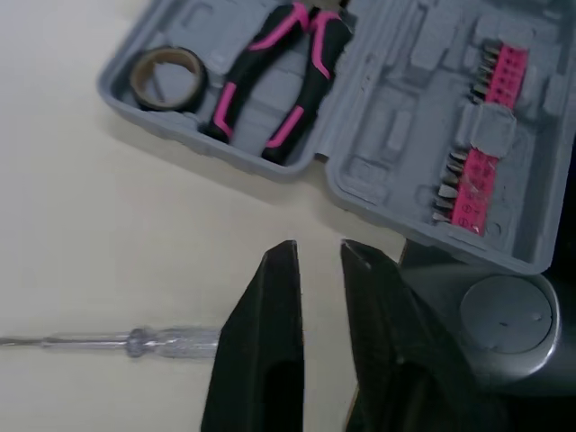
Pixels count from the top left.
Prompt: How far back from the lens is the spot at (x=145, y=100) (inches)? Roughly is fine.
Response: 7 in

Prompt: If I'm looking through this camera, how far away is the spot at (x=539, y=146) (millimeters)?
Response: 193 mm

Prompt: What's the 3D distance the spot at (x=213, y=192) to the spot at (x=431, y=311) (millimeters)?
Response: 140 mm

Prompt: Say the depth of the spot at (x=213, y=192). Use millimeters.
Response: 187 mm

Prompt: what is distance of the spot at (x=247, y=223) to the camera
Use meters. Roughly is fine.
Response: 0.18 m

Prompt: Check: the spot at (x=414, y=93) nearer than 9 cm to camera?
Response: No

